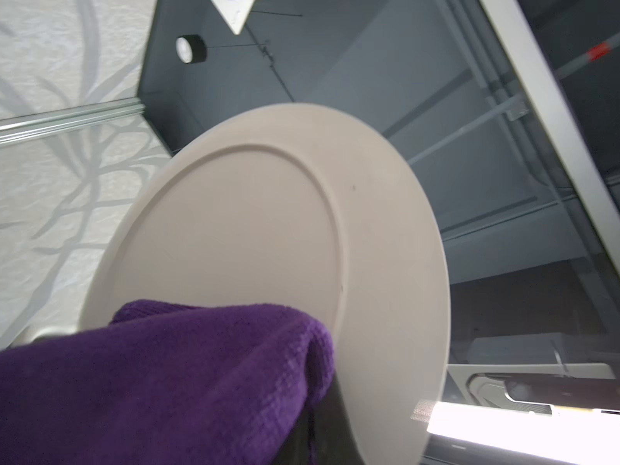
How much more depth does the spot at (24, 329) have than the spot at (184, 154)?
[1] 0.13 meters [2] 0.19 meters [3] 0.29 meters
[3] 0.29 meters
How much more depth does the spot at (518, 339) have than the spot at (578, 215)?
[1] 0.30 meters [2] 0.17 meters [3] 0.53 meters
[3] 0.53 meters
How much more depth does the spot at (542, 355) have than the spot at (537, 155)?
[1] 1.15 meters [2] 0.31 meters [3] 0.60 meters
[2] 0.31 meters
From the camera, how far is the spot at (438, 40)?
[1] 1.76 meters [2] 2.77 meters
[1] 1.76 meters
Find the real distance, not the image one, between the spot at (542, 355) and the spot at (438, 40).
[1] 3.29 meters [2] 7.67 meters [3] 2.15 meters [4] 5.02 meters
[3] 2.15 meters
